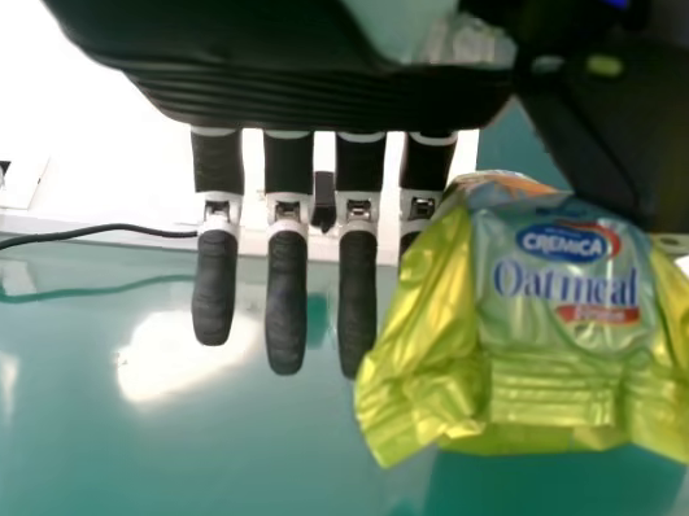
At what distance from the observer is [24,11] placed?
534 mm

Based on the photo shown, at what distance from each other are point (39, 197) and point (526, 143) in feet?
2.013

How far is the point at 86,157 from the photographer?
560 millimetres

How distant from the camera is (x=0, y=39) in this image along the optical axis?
53.5 centimetres

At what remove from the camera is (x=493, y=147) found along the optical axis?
2.095 feet

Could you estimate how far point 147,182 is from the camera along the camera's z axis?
0.561 metres

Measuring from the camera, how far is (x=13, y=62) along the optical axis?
54.1 centimetres

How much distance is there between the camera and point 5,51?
0.538m

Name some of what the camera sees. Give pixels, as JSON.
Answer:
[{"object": "oval brand badge", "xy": [565, 241]}]

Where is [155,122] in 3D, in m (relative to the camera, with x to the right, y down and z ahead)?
(-0.230, -0.163, 0.577)

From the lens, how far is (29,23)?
0.537 meters

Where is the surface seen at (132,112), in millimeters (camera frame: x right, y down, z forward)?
(-257, -176, 569)
